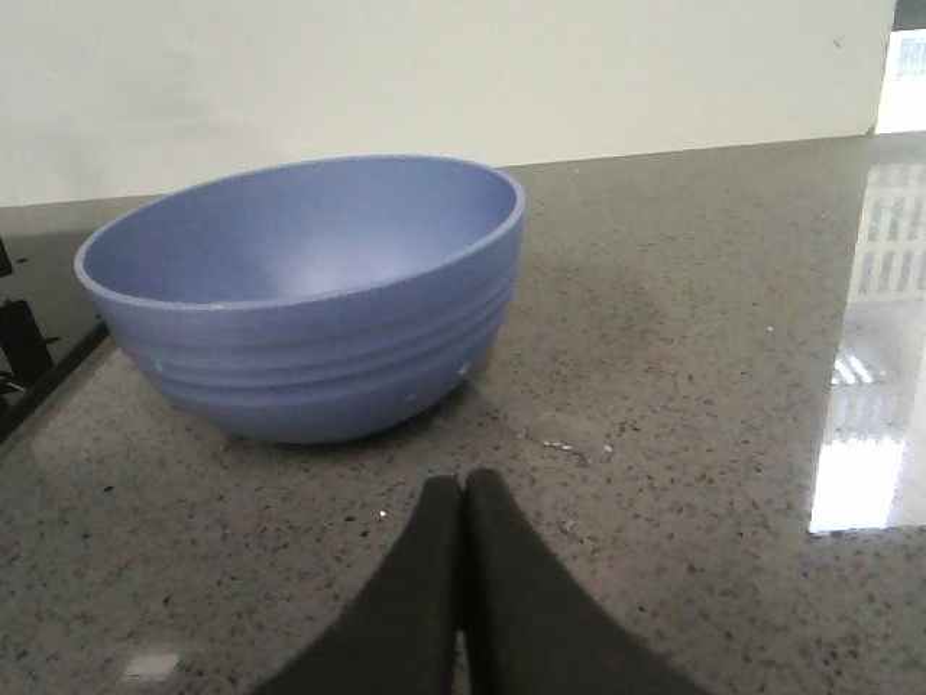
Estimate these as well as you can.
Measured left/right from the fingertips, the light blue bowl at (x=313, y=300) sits 0.04 m left.
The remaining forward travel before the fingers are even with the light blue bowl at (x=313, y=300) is 0.08 m.
